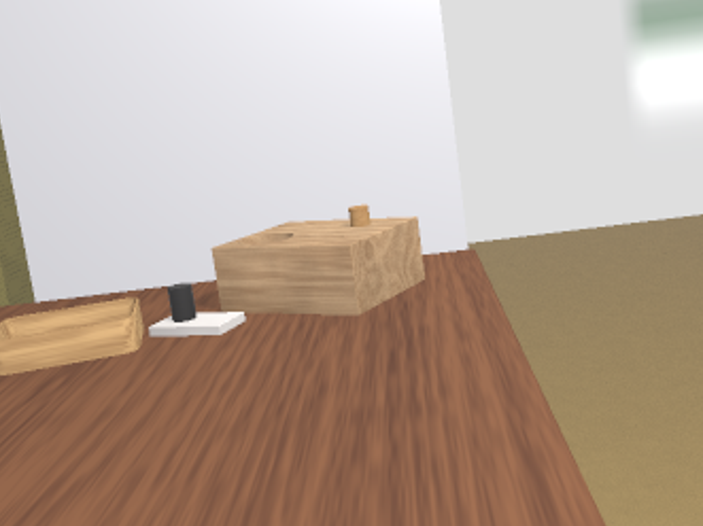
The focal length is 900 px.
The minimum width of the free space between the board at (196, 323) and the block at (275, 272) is 25 millimetres.
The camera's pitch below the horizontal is 11°.
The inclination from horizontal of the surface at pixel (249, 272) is 90°.
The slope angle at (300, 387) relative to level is 0°.
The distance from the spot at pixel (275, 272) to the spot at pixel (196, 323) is 83 millimetres.
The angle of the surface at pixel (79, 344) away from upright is 0°.
